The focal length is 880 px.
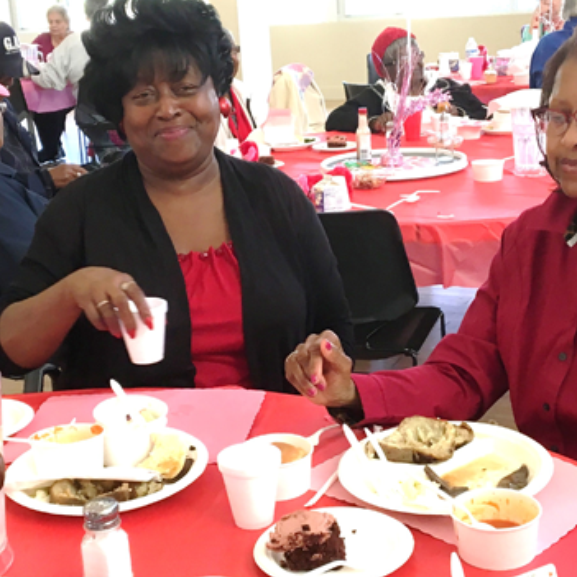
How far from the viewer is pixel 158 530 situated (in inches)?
46.9

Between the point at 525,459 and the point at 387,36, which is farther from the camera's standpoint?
the point at 387,36

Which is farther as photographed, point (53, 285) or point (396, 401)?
point (53, 285)

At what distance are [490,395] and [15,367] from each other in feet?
3.30

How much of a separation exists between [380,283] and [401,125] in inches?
48.7

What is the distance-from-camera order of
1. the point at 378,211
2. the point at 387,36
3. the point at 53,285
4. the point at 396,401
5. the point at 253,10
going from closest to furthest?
the point at 396,401 → the point at 53,285 → the point at 378,211 → the point at 387,36 → the point at 253,10

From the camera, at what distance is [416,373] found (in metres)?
1.56

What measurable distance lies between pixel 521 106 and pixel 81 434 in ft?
9.94

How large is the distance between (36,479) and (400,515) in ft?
1.72

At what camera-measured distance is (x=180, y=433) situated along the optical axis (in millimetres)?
1424

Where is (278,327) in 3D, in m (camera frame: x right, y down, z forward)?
(-0.02, 0.09, 1.95)

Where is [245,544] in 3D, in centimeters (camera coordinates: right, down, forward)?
(-6, 33, 115)

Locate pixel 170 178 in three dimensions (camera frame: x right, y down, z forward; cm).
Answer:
(-27, -25, 201)

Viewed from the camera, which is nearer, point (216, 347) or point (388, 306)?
point (216, 347)

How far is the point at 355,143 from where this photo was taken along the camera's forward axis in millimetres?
4210

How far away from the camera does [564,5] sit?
5.52 m

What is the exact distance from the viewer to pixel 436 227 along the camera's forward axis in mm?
2746

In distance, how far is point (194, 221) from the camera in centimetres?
202

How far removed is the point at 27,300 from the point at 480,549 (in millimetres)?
1135

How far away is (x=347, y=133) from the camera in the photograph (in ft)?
15.2

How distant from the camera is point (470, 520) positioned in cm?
108

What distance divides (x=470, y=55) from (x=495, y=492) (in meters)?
7.21

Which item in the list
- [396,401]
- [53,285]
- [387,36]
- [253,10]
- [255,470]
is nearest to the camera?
[255,470]
